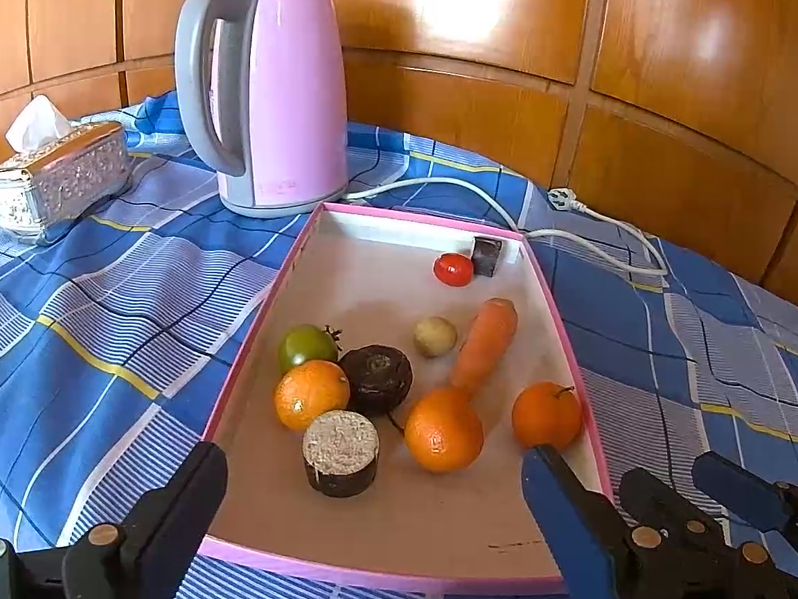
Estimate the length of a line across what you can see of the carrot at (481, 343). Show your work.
Actual span ≈ 2.7 cm
Endpoints: (466, 336), (504, 355)
Span in the image = √((504 - 466)² + (355 - 336)²) = 42 px
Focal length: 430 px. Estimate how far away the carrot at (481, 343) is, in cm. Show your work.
Distance = focal length · actual span / span in the image = 430 · 2.7 / 42 = 27.6 cm
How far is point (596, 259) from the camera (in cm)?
38.5
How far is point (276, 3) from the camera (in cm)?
28.2
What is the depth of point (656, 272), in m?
0.365
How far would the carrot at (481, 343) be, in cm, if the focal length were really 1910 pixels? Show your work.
Distance = focal length · actual span / span in the image = 1910 · 2.7 / 42 = 122.8 cm
